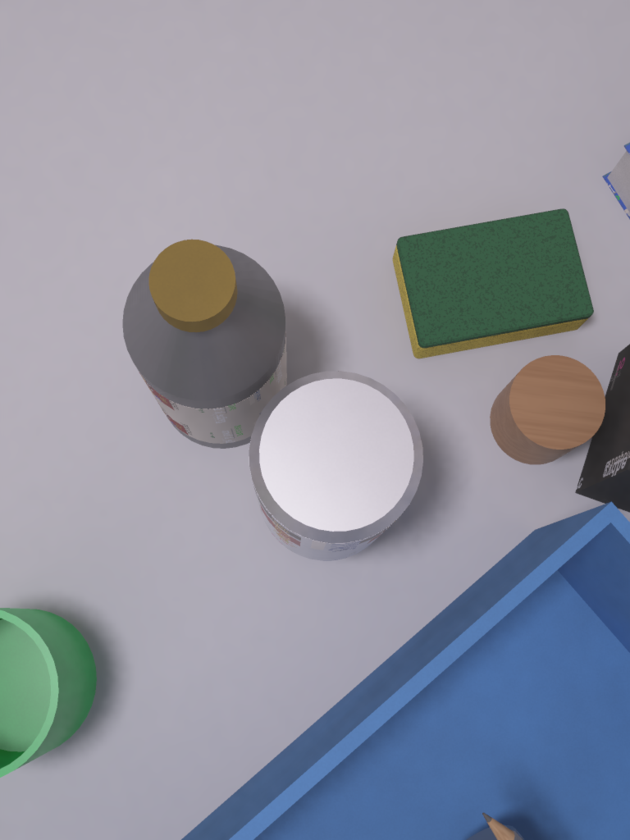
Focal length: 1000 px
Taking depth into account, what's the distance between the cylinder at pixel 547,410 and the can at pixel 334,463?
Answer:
Approximately 13.2 centimeters.
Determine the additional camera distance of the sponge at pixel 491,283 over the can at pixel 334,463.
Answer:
Around 11.5 centimeters, I think.
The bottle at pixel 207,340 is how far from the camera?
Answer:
36.3 centimeters or so.
